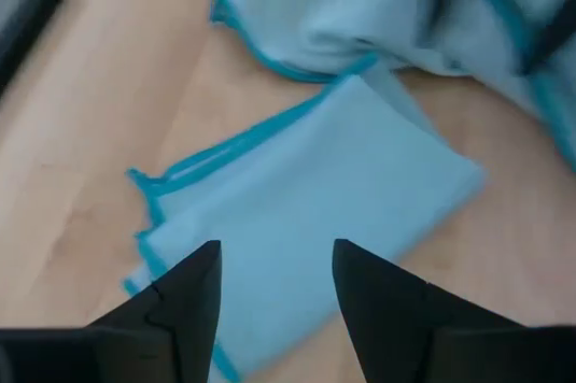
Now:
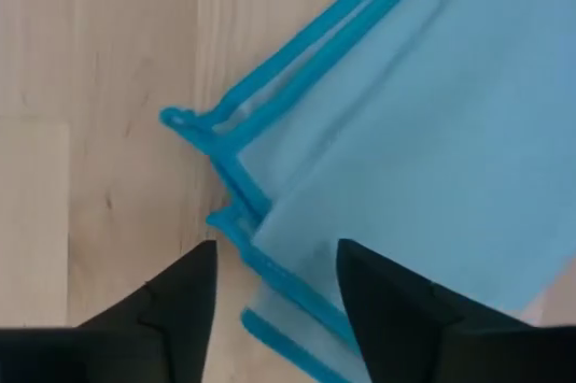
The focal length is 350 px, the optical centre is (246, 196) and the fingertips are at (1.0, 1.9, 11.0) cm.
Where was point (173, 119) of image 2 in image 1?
[134, 176]
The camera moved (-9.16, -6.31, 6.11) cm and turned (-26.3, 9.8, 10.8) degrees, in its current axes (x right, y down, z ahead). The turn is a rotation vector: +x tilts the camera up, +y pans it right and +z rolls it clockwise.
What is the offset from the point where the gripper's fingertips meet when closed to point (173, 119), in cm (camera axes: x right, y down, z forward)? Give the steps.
Same point in image 1: (134, 176)
Lens distortion: small
Corrected for the turn = (134, 176) rotated by (26.3, -9.8, -10.8) degrees = (22, 24)
Parallax in x = 22 - 173 = -151 px
Pixels from centre = 22 - 246 = -224 px
Depth = (focal length × move right - pixels from centre × move ahead) / parallax = (350 × (-9.16) - (-224) × 6.11) / (-151) = (-3206 - (-1368.64)) / (-151) = -1837.36 / (-151) = 12.2 cm
Right of the camera = (x - centre x) × depth / focal length = (173 - 246) × 12.2 / 350 = -2.5 cm
Down from the camera = (y - centre y) × depth / focal length = (119 - 196) × 12.2 / 350 = -2.7 cm
Offset = (right, down, depth) - fingertips = (-2.5, -2.7, 12.2) - (1.0, 1.9, 11.0) = (-3.5, -4.6, 1.2) cm
Would the fingertips close on that exact spot? no
